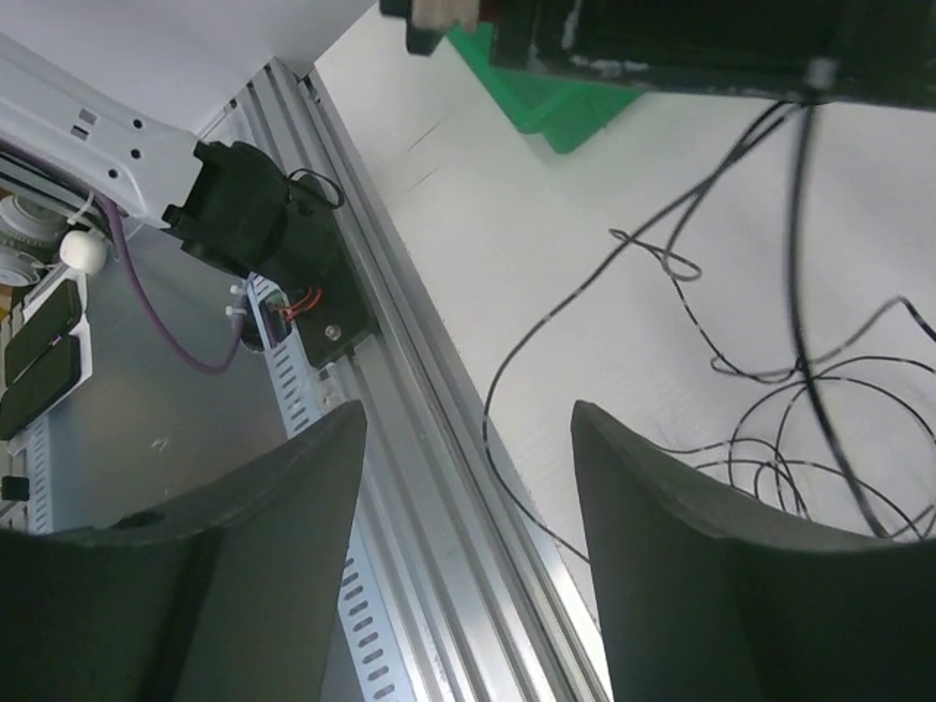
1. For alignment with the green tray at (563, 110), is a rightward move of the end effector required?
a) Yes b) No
a
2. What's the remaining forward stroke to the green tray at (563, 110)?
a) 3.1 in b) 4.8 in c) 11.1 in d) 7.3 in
c
